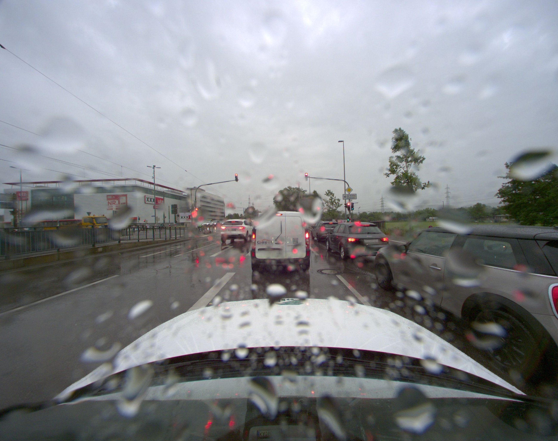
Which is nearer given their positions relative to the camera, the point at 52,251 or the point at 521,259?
the point at 521,259

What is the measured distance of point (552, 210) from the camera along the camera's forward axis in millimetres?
25838

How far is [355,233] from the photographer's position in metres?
7.37

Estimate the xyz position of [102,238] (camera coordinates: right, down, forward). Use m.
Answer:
(-8.42, 0.87, 9.74)

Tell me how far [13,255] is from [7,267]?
18.3 inches

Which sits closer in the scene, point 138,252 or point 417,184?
point 138,252

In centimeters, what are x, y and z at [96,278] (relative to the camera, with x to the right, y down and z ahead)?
(-828, 261, 930)

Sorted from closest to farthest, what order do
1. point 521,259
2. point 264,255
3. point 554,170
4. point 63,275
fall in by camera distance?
point 521,259 → point 264,255 → point 63,275 → point 554,170

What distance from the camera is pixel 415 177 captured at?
52.8ft

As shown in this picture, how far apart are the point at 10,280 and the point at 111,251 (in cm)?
415

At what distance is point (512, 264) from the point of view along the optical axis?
7.02ft

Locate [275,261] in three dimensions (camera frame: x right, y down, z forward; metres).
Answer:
(-0.21, 1.15, 5.78)

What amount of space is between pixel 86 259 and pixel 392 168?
19371 millimetres

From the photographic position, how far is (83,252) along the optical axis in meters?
8.62

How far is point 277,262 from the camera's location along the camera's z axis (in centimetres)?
580

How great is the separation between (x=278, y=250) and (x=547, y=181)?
41.1 metres

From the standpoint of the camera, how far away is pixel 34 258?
22.8 ft

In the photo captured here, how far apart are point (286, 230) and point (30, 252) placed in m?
8.59

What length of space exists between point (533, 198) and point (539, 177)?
3.19 meters

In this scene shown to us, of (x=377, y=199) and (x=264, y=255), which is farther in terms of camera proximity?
(x=377, y=199)

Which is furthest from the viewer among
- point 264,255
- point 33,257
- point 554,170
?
point 554,170

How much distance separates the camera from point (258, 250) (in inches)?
232

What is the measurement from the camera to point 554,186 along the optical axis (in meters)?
27.6
